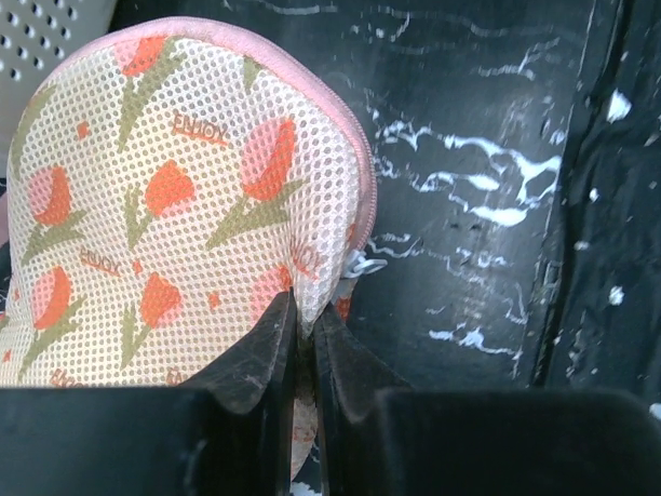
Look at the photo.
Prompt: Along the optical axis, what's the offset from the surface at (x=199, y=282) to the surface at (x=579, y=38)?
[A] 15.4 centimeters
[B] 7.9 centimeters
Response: [B]

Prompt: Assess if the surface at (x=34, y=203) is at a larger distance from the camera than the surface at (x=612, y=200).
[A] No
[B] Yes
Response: [A]

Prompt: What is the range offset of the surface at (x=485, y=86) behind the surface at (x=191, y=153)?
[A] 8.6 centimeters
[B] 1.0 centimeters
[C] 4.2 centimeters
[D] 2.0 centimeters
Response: [A]

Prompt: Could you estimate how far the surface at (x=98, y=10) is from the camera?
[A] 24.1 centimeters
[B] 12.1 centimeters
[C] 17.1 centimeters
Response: [A]

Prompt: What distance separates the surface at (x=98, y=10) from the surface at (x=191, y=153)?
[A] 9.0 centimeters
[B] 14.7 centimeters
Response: [B]

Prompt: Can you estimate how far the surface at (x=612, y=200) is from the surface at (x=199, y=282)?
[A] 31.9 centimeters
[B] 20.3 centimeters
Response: [B]

